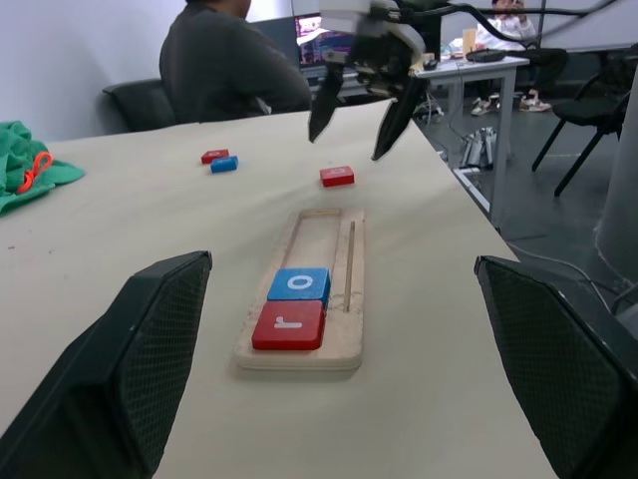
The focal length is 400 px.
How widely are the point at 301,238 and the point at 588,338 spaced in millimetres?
224

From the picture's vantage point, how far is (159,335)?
0.224 feet

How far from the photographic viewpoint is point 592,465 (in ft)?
0.197

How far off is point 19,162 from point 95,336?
0.542 metres

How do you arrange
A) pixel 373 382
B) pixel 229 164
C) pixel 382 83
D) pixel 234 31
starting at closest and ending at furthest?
pixel 373 382 < pixel 382 83 < pixel 229 164 < pixel 234 31

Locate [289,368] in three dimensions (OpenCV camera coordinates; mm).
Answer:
(-12, 56, 173)

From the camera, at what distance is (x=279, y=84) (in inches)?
35.38

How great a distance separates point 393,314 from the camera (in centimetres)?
20.0

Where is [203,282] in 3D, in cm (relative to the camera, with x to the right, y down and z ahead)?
(-2.8, 1.0, 9.7)

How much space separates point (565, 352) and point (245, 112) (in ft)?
3.136

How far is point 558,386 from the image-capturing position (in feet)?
0.220

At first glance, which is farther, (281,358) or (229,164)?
(229,164)

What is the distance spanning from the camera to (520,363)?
79 millimetres

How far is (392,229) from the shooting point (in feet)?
0.937

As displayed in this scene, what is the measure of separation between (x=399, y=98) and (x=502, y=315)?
0.269 metres

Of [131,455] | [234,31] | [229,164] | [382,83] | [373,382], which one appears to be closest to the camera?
[131,455]

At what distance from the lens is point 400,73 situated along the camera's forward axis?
0.308m

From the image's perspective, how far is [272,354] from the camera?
0.574 ft

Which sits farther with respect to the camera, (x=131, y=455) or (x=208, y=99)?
(x=208, y=99)

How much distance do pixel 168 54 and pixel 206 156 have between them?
610 millimetres

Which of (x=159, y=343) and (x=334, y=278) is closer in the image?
(x=159, y=343)

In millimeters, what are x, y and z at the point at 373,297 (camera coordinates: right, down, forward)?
(31, 30, 214)
